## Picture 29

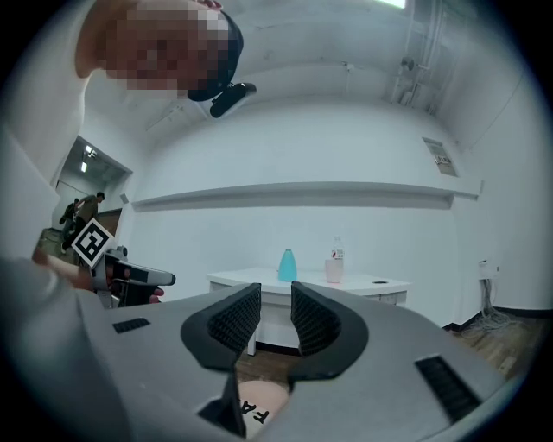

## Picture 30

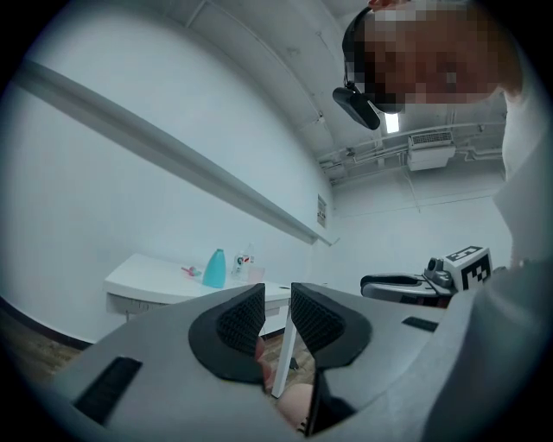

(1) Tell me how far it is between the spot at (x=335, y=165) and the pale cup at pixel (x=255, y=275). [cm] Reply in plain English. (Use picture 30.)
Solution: From the spot at (x=335, y=165) to the pale cup at pixel (x=255, y=275) it is 289.3 centimeters.
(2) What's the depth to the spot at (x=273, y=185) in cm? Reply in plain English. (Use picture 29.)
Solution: The depth at the spot at (x=273, y=185) is 118.5 centimeters.
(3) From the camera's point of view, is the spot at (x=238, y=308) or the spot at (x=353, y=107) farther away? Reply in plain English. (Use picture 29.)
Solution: Of the spot at (x=353, y=107) and the spot at (x=238, y=308), the more distant from the viewpoint is the spot at (x=353, y=107).
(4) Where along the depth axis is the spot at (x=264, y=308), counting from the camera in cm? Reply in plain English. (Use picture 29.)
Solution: The spot at (x=264, y=308) is at a depth of 48.7 centimeters.
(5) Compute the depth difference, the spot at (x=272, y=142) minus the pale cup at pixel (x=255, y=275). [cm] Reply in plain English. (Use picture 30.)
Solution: How much farther the spot at (x=272, y=142) is than the pale cup at pixel (x=255, y=275) from the camera: 87.8 centimeters.
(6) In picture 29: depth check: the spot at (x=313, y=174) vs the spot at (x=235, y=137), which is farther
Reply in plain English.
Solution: Of the spot at (x=313, y=174) and the spot at (x=235, y=137), the more distant from the viewpoint is the spot at (x=235, y=137).
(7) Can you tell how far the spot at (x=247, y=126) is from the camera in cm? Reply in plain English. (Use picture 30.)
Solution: The estimated depth of the spot at (x=247, y=126) from the camera is 114.2 centimeters.
